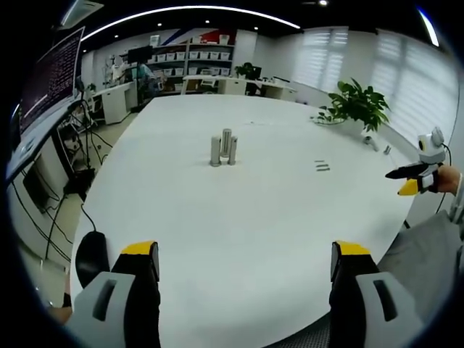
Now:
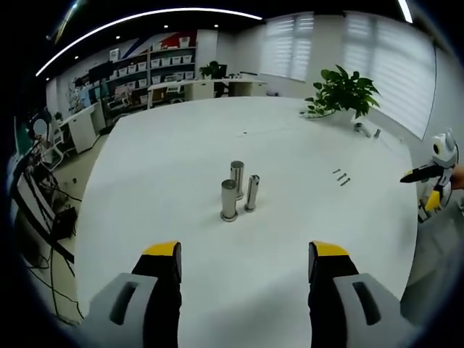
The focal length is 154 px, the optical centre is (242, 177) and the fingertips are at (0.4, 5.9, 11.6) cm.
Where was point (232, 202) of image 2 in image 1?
[217, 152]
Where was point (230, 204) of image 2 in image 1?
[215, 154]
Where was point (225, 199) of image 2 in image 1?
[213, 150]
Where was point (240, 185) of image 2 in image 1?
[227, 147]
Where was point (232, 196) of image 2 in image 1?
[217, 147]
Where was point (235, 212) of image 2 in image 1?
[219, 161]
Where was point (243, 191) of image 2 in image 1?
[228, 150]
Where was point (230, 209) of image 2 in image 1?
[215, 158]
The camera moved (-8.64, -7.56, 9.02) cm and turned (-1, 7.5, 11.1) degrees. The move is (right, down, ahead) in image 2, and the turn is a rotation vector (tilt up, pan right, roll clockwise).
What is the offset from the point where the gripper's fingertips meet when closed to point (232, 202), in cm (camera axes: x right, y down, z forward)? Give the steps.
In image 1: (217, 152)
Lens distortion: small
Corrected for the turn = (217, 152) rotated by (1, -7.5, -11.1) degrees = (191, 156)
Parallax in y = 156 − 202 = -46 px
Pixels from centre = 156 − 177 = -21 px
Depth = (focal length × move down − pixels from centre × move ahead) ÷ parallax = (154 × (-7.56) − (-21) × 9.02) ÷ (-46) = (-1164.24 − (-189.42)) ÷ (-46) = -974.82 ÷ (-46) = 21.2 cm
Right of the camera = (x − centre x) × depth ÷ focal length = (232 − 242) × 21.2 ÷ 154 = -1.4 cm
Down from the camera = (y − centre y) × depth ÷ focal length = (202 − 177) × 21.2 ÷ 154 = 3.4 cm
From the fingertips = (right, down, depth) − fingertips = (-1.4, 3.4, 21.2) − (0.4, 5.9, 11.6) = (-1.8, -2.5, 9.6) cm
Is that point where the fingertips would close? no
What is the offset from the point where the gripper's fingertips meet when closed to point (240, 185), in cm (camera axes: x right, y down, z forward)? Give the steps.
In image 1: (227, 147)
Lens distortion: small
Corrected for the turn = (227, 147) rotated by (1, -7.5, -11.1) degrees = (200, 149)
Parallax in x = 200 − 240 = -40 px
Pixels from centre = 200 − 242 = -42 px
Depth = (focal length × move right − pixels from centre × move ahead) ÷ parallax = (154 × (-8.64) − (-42) × 9.02) ÷ (-40) = (-1330.56 − (-378.84)) ÷ (-40) = -951.72 ÷ (-40) = 23.8 cm
Right of the camera ≈ -0.3 cm
Down from the camera ≈ 1.4 cm
From the fingertips = (right, down, depth) − fingertips = (-0.3, 1.4, 23.8) − (0.4, 5.9, 11.6) = (-0.7, -4.5, 12.2) cm
Is that point where the fingertips would close? no
